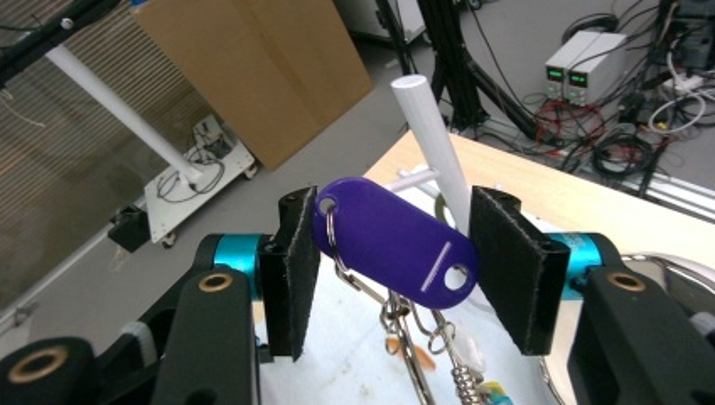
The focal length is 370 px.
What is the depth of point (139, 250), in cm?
202.1
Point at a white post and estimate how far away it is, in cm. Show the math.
Pixel: (434, 142)
Endpoints: (426, 159), (452, 148)
Size in pixels = √((452 - 426)² + (159 - 148)²) = 28 px
True size ≈ 1.8 cm
Depth = focal length · true size / size in pixels = 370 · 1.8 / 28 = 23.8 cm
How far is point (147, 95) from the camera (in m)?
1.983
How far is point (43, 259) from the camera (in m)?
2.175
